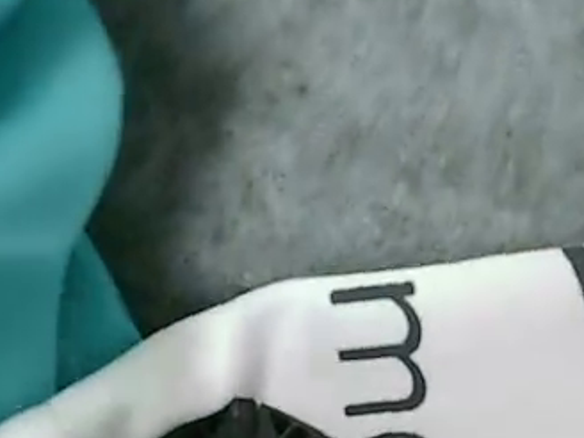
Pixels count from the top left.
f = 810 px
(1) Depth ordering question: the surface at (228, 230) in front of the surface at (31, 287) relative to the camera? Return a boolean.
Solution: False
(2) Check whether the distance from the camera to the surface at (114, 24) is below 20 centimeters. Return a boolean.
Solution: True
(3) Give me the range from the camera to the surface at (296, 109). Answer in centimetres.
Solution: 12.8
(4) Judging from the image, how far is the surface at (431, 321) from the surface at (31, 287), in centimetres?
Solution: 5.8
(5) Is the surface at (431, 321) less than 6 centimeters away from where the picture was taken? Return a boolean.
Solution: False
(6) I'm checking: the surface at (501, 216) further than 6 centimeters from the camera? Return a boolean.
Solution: True
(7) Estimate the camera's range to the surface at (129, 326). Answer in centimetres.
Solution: 12.3
